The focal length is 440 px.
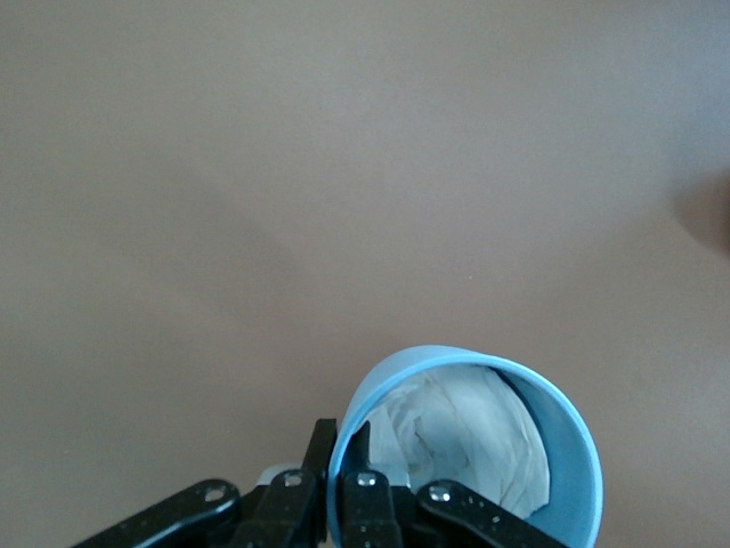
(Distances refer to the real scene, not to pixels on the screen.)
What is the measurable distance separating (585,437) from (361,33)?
12.07 inches

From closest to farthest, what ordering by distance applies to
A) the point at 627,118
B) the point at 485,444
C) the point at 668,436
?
1. the point at 485,444
2. the point at 627,118
3. the point at 668,436

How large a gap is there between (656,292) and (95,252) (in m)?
0.438

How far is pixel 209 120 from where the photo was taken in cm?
33.4

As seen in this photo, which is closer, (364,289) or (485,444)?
(485,444)

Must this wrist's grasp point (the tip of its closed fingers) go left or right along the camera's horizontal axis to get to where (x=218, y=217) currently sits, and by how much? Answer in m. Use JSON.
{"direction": "left", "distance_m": 0.106}

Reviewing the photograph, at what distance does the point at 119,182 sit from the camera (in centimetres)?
34.1

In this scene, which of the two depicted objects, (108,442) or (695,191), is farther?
(108,442)

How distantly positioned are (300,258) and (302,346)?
0.069m

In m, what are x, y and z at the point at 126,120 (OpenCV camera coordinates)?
(-0.186, -0.122, 0.336)

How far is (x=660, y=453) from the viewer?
348mm

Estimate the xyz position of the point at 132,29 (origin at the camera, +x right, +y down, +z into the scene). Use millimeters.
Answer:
(-177, -188, 329)

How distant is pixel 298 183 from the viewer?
1.106 ft

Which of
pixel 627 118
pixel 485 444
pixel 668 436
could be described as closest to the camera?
pixel 485 444

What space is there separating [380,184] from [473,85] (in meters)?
0.100

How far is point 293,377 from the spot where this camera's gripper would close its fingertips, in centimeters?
19.5

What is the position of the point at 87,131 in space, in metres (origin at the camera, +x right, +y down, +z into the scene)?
(-0.217, -0.113, 0.338)

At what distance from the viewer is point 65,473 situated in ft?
1.199

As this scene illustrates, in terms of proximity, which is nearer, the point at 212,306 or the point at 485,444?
the point at 485,444

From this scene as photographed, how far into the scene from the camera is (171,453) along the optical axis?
36.1 cm

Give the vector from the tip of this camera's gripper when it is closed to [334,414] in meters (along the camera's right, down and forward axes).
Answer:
(-0.017, 0.047, 0.190)

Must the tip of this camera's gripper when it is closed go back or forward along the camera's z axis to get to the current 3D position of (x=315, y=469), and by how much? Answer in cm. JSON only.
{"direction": "back", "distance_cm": 3.8}

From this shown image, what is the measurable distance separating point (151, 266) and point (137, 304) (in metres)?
0.033

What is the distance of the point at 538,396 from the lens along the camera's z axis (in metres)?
0.156

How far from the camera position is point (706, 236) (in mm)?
332

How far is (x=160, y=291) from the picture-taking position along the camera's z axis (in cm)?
34.8

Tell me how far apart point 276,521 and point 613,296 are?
0.322m
